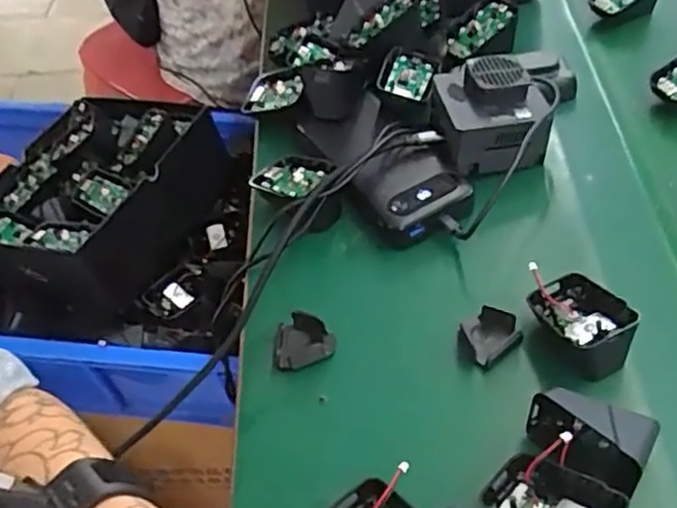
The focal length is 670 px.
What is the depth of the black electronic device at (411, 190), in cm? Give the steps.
Edges: (367, 213), (444, 159)
Physical size ≈ 7.0 cm
Size in pixels = √((444 - 367)² + (213 - 159)²) = 94 px
Distance from the camera = focal length × physical size / size in pixels = 670 × 7.0 / 94 = 49.9 cm
